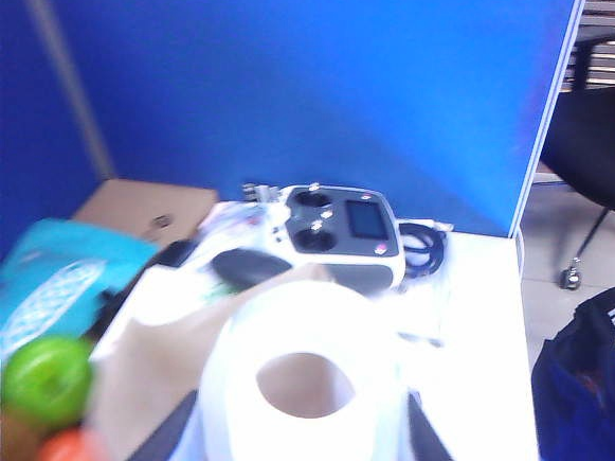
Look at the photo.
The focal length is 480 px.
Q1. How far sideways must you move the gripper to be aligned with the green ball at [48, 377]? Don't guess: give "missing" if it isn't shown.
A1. Left by 0.238 m

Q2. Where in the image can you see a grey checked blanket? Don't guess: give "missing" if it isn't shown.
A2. missing

